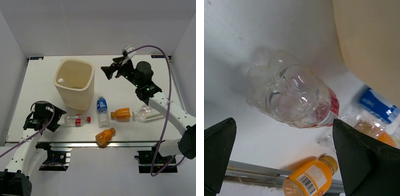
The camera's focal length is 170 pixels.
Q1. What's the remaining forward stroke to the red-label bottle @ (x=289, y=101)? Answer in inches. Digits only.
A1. 0.2

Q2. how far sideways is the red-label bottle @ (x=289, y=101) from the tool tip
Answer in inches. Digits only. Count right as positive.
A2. +0.2

